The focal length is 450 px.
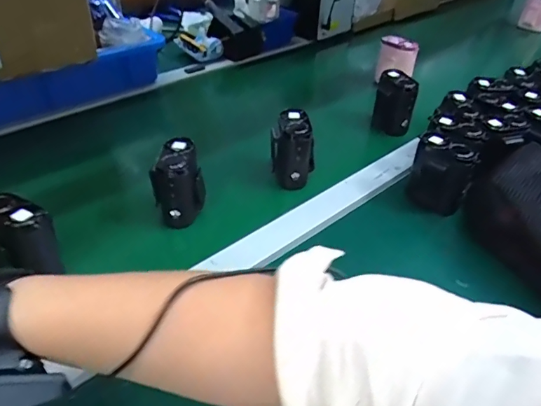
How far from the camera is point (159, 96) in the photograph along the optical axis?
32.39 inches

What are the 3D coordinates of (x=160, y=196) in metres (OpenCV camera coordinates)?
(-0.122, -0.007, 0.503)

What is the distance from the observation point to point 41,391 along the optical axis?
276 millimetres

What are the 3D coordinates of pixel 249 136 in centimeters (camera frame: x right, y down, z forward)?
(-5.2, -16.7, 114.4)

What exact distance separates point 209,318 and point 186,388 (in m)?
0.054

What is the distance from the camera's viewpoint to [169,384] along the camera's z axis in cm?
28.8

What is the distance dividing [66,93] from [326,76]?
0.610 metres

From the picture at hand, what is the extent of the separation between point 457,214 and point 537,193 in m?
0.098

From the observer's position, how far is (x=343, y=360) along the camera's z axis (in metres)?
0.250

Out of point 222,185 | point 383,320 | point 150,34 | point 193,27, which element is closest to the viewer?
point 383,320

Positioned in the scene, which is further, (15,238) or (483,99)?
(483,99)

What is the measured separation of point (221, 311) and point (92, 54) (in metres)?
0.531

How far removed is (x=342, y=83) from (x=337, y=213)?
620 millimetres

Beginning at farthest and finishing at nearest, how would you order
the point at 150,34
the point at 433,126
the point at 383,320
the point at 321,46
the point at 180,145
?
the point at 321,46 → the point at 150,34 → the point at 433,126 → the point at 180,145 → the point at 383,320

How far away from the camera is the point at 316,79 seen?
108.2 cm

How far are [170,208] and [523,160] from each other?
15.63 inches

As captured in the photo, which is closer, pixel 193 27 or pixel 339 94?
pixel 193 27

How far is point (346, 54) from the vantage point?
43.21 inches

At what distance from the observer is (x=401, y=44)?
2.657ft

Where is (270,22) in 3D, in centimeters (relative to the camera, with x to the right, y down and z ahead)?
(0.1, -37.5, 94.4)

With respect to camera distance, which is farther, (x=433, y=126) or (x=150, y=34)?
(x=150, y=34)

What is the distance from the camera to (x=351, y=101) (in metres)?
1.099

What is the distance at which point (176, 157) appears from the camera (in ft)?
1.597
